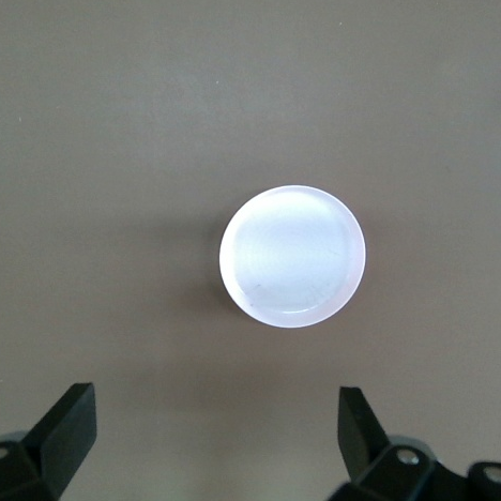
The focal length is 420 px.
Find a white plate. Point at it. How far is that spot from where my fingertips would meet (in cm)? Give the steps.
Where the fingertips would meet: pixel (220, 396), depth ≈ 16.4 cm
White plate: pixel (293, 252), depth ≈ 53.9 cm
Forward = object depth − fingertip depth = 53.9 − 16.4 = 37.5 cm
Right of the fingertips ≈ 7.1 cm
Down from the fingertips ≈ -5.2 cm
Straight-line distance = √(forward² + right² + down²) = √(37.5² + 7.1² + (-5.2)²) = 38.5 cm
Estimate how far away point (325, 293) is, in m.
0.55
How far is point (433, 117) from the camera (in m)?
0.51
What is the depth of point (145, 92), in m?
0.49
